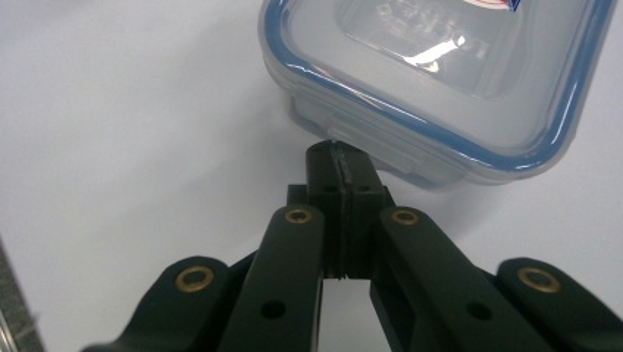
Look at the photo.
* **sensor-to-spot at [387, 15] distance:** 14.1cm.
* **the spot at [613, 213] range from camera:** 13.3cm.
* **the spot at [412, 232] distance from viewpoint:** 7.2cm.
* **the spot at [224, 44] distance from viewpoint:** 14.1cm.
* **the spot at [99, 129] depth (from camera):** 13.1cm.
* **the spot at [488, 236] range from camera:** 12.9cm.
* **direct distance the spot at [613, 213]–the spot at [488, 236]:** 5.6cm.
